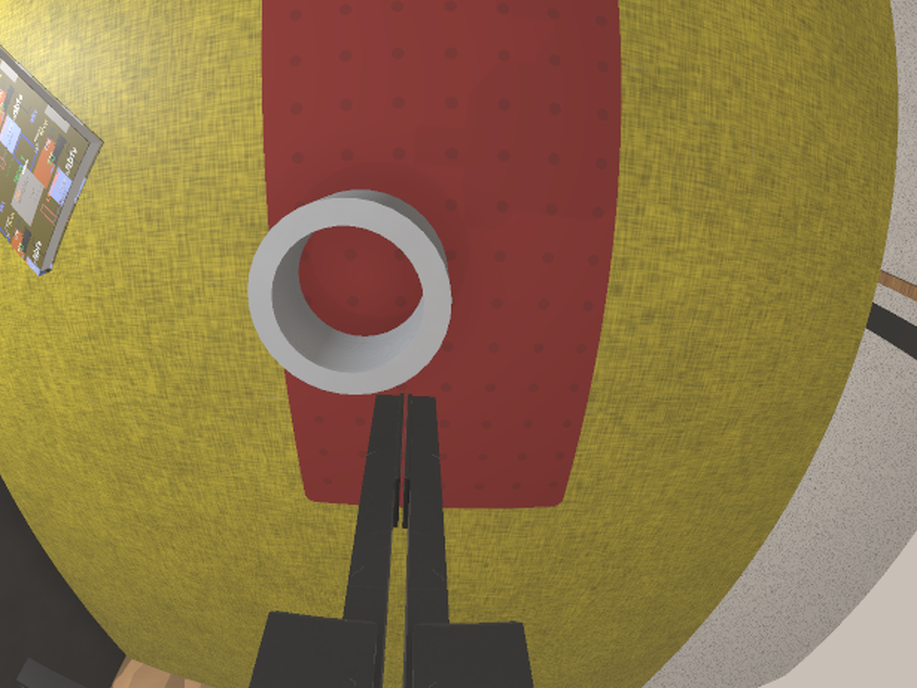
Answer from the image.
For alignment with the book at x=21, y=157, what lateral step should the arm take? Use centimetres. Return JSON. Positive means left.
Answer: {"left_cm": 28.3}
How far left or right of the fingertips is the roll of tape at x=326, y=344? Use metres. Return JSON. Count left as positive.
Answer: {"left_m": 0.047}
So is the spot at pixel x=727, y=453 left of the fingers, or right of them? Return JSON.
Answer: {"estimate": "right"}
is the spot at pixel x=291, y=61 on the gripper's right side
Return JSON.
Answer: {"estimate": false}
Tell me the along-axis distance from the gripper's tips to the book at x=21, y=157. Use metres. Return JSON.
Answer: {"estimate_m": 0.134}
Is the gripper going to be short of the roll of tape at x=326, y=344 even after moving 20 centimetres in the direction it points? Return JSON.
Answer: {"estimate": false}
